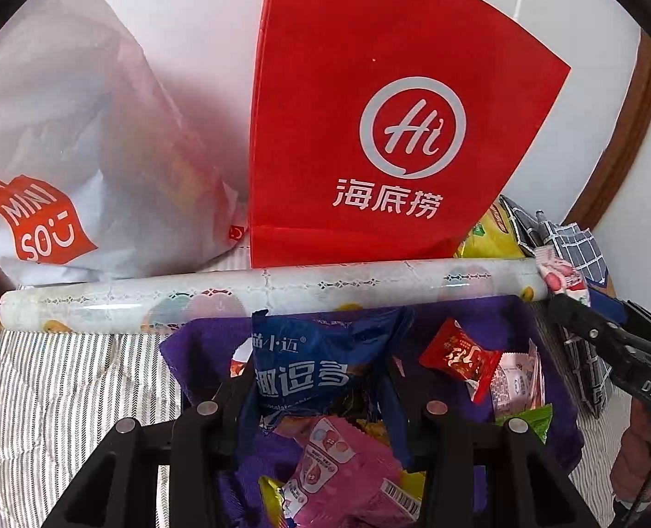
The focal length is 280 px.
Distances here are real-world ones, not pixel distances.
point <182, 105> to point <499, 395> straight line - 416 mm
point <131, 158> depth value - 134 mm
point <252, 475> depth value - 141 mm
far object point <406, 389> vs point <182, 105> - Point <182, 105>
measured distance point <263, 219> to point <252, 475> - 193 mm
